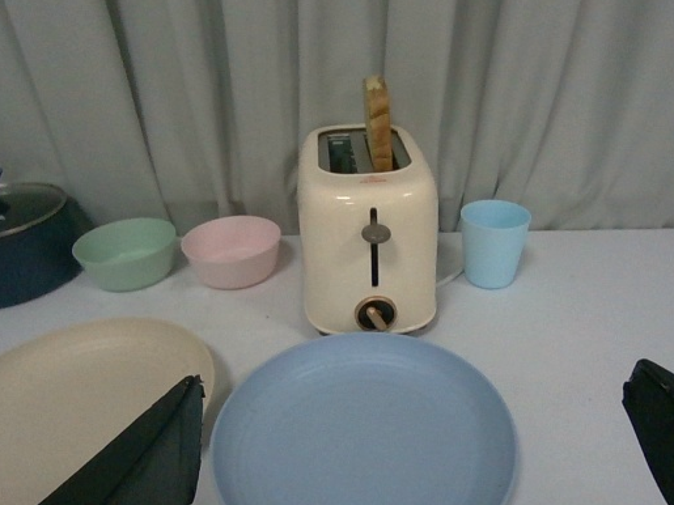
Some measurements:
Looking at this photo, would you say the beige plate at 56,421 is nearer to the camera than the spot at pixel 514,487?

No

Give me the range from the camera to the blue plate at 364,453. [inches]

15.8 in

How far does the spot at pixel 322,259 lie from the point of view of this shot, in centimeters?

47.4 cm

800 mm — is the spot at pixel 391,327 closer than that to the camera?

Yes

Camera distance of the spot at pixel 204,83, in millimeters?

600 mm

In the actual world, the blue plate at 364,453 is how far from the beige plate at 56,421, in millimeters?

260 mm

